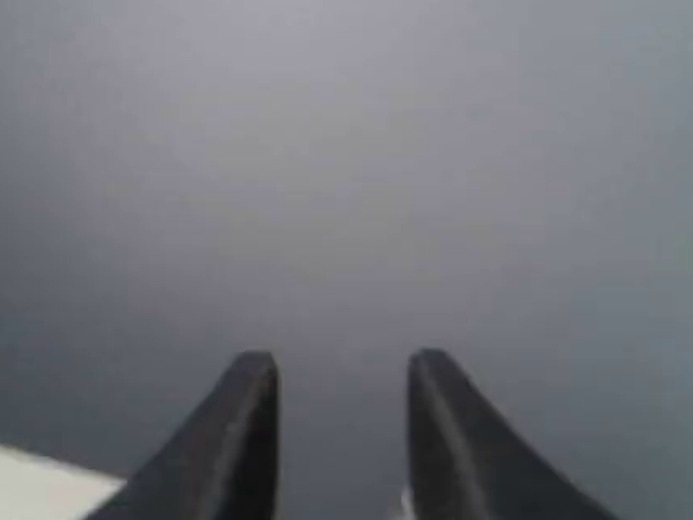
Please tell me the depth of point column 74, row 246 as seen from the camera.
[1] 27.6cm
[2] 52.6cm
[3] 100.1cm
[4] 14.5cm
[3] 100.1cm

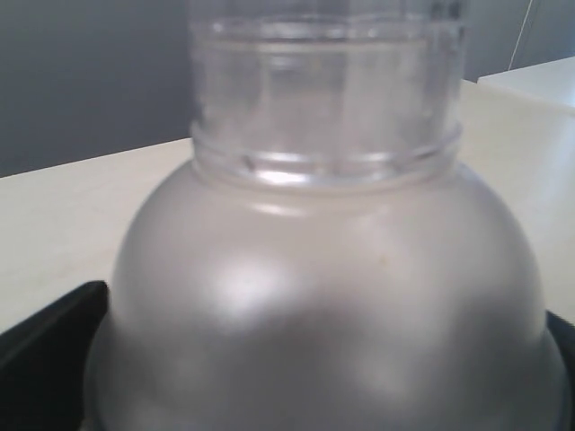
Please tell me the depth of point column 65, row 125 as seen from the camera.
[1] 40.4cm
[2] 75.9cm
[2] 75.9cm

